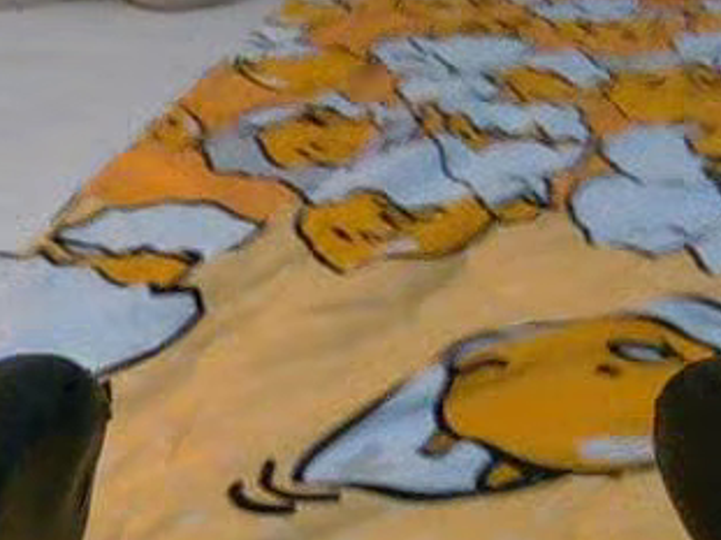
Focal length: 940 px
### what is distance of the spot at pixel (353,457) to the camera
I'd estimate 400 mm.

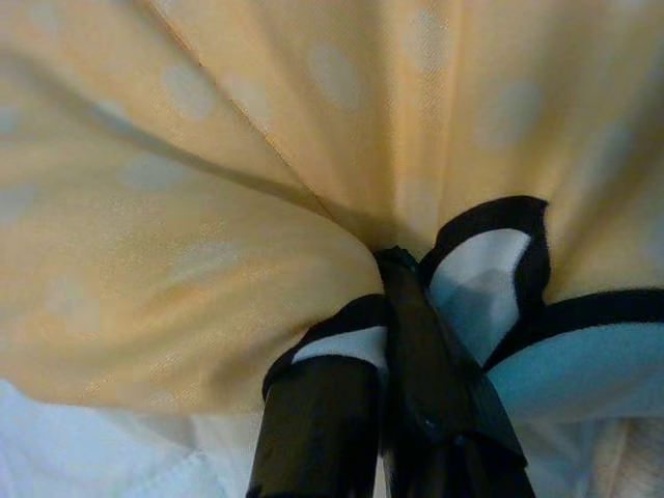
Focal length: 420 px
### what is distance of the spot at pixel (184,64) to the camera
I'd estimate 85 mm.

